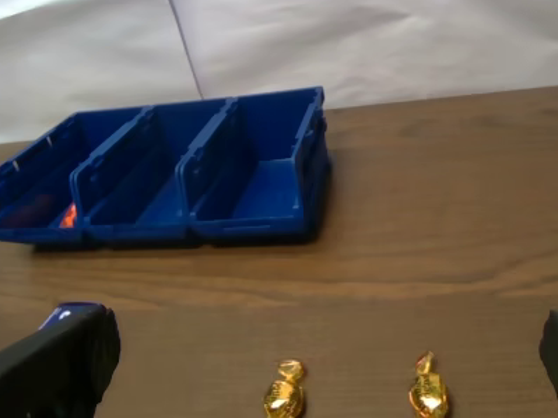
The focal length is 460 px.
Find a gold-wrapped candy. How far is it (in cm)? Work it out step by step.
Pixel: (428, 397)
Edges: (409, 394), (441, 382)
Span in the image = √((441 − 409)² + (394 − 382)²) = 34 px
Actual span ≈ 1.9 cm
Depth = focal length × actual span / span in the image = 460 × 1.9 / 34 = 25.7 cm
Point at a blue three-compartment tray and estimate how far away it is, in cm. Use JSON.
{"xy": [202, 171], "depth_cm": 39.2}
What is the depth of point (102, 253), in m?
0.419
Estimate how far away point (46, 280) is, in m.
0.399
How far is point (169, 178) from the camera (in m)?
0.509
